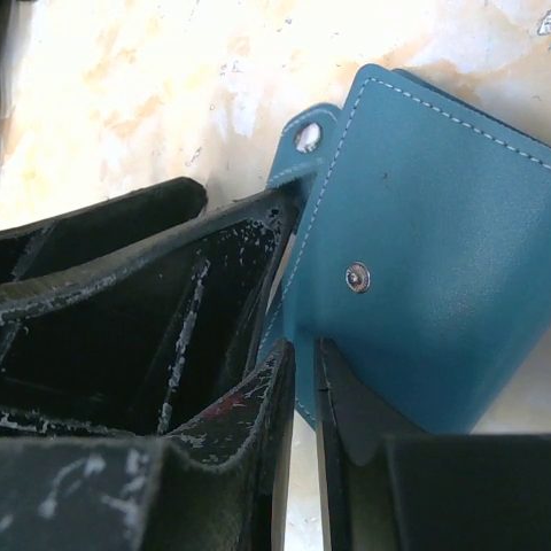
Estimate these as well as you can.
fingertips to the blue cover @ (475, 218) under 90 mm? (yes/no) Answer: yes
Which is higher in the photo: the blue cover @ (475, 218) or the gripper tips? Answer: the blue cover @ (475, 218)
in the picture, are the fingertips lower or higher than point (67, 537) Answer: higher
